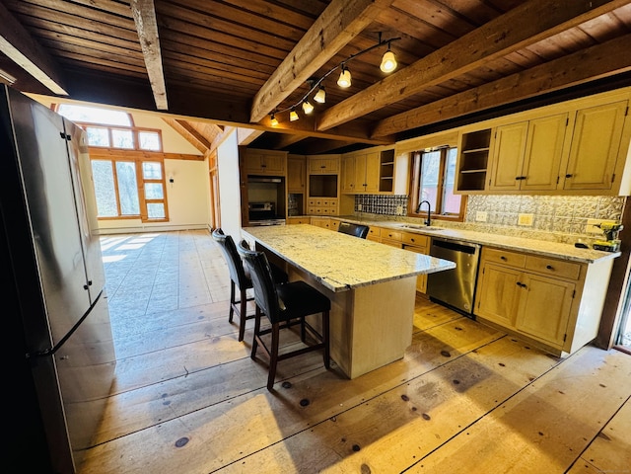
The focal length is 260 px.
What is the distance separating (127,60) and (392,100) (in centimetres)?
220

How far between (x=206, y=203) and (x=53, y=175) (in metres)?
8.46

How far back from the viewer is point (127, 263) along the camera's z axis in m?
4.88

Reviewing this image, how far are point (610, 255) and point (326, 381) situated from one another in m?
2.44

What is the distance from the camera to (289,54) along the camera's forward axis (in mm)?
1934

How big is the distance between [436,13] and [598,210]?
2.25 m

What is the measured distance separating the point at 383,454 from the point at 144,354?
2001 mm

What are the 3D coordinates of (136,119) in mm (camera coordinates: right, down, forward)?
(-5421, -3539, 7977)

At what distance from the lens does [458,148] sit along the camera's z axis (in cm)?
315

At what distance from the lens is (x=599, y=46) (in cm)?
176

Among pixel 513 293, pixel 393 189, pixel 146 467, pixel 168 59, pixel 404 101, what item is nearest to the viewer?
pixel 146 467

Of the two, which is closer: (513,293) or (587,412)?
(587,412)

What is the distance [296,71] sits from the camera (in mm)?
1869

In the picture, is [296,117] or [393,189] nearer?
[296,117]

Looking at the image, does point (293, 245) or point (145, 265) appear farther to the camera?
point (145, 265)

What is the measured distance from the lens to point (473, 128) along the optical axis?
298 cm

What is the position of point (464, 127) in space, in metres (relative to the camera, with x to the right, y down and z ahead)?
(1.74, -1.27, 3.06)

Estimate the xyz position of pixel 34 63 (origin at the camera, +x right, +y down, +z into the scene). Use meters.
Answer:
(-1.88, -1.15, 1.76)

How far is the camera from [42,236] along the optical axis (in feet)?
3.57

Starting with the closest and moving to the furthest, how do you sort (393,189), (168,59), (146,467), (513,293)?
(146,467) → (168,59) → (513,293) → (393,189)

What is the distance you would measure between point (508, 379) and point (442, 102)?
8.77ft

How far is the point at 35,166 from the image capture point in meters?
1.09

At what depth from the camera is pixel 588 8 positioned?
1217 millimetres
